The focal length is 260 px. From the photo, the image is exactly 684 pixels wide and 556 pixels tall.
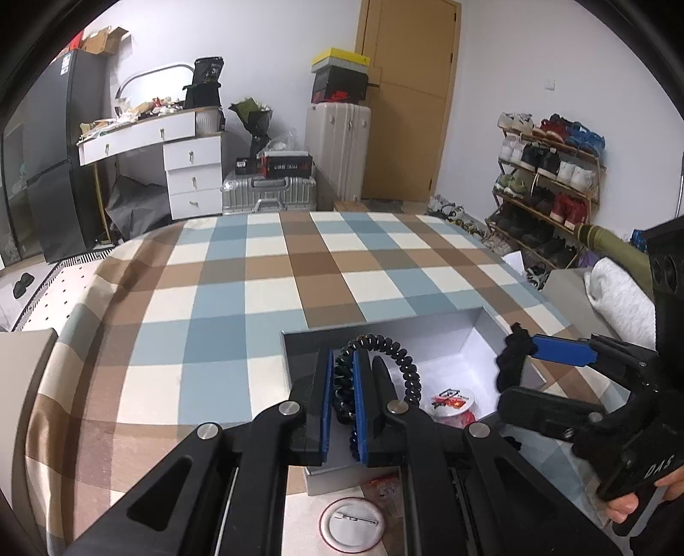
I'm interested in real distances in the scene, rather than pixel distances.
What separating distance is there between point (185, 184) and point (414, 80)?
186.4 cm

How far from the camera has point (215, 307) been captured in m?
0.28

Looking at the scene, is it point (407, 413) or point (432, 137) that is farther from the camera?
point (432, 137)

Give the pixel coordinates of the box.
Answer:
(449, 338)

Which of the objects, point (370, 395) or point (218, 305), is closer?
point (370, 395)

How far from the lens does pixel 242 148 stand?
1544mm

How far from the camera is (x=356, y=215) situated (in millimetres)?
555

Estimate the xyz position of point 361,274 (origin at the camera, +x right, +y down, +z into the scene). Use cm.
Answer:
(2.7, -2.4, 36.2)

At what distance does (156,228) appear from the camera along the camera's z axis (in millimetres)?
1260

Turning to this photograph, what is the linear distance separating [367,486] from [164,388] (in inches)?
7.24

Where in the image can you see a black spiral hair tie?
[411,373]

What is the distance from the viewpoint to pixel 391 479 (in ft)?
0.45

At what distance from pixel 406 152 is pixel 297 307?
2118mm

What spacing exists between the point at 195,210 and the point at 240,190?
431 mm

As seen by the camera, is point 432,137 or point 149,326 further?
point 432,137

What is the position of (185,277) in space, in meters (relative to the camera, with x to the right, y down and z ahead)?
(-0.213, -0.020, 0.314)

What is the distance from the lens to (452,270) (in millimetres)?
404

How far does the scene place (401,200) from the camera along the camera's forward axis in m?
2.21

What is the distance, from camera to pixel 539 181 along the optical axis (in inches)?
43.63
